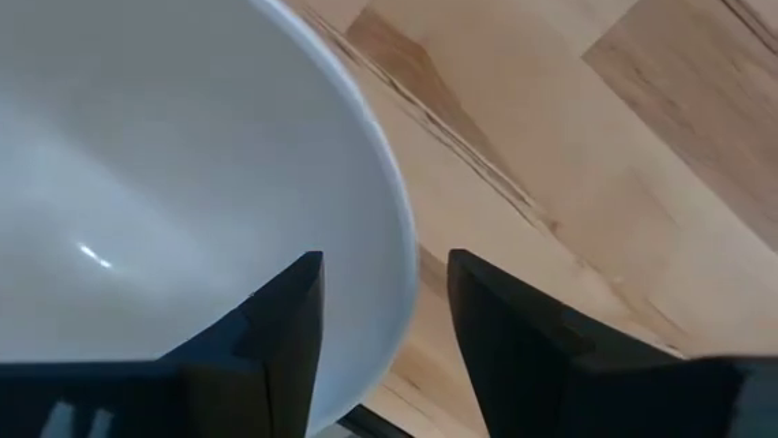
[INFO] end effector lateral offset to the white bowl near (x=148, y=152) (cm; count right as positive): -8
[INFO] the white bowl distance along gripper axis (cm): 5
